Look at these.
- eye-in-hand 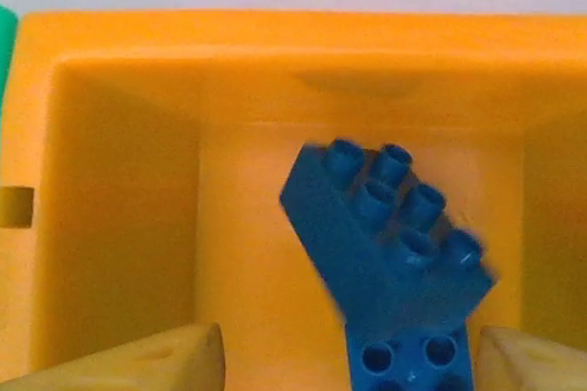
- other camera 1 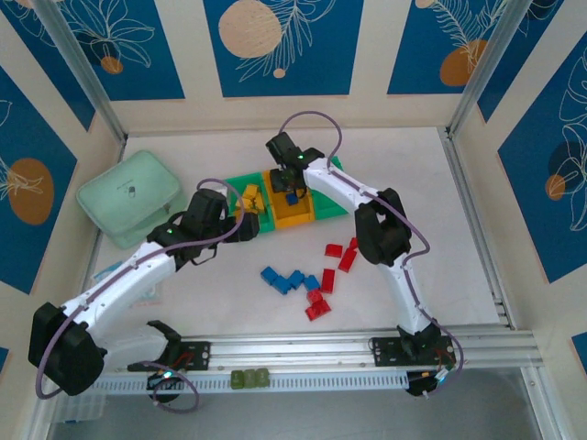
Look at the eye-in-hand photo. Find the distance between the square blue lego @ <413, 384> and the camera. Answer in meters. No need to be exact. 0.13
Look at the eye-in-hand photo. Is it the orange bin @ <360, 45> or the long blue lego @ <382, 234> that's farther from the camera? long blue lego
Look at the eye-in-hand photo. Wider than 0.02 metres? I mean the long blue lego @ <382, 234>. yes
